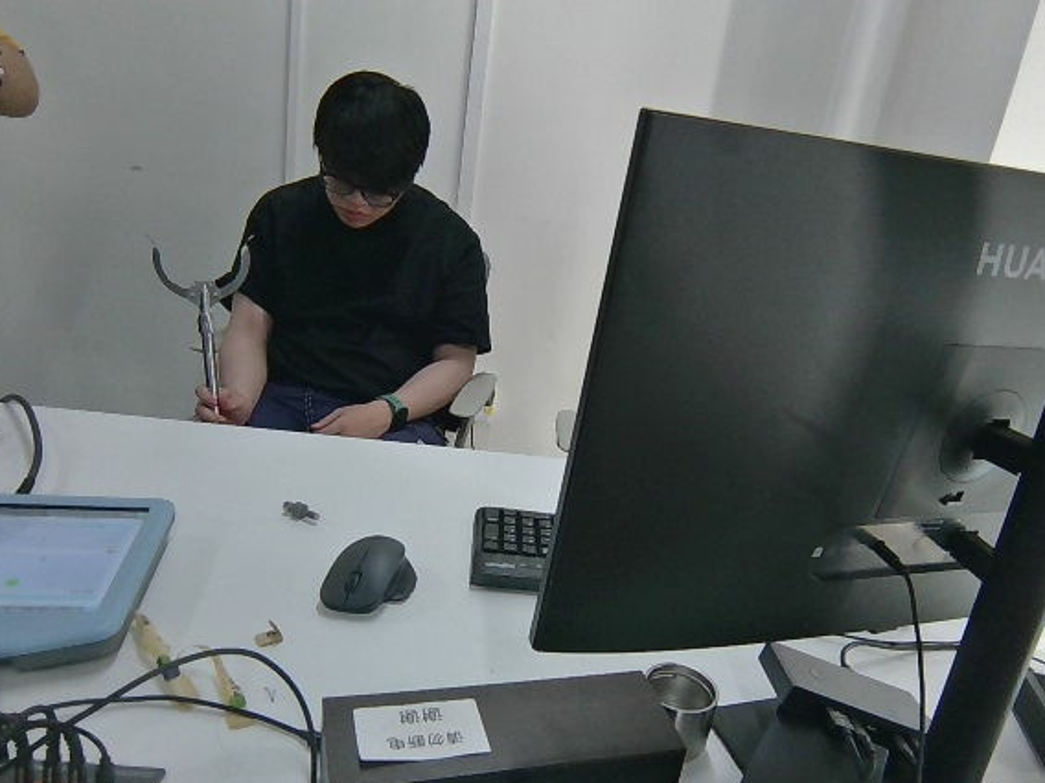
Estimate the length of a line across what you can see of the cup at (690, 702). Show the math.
True size ≈ 6.0 cm
Opposite edges: (672, 664), (706, 737)
Size in pixels = √((706 - 672)² + (737 - 664)²) = 81 px
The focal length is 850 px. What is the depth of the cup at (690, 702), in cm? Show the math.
Distance = focal length · true size / size in pixels = 850 · 6.0 / 81 = 63.0 cm
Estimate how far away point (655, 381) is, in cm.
44.2
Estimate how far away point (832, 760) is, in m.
0.602
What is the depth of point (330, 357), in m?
1.599
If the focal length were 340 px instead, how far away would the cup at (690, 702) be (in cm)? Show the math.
Distance = focal length · true size / size in pixels = 340 · 6.0 / 81 = 25.2 cm
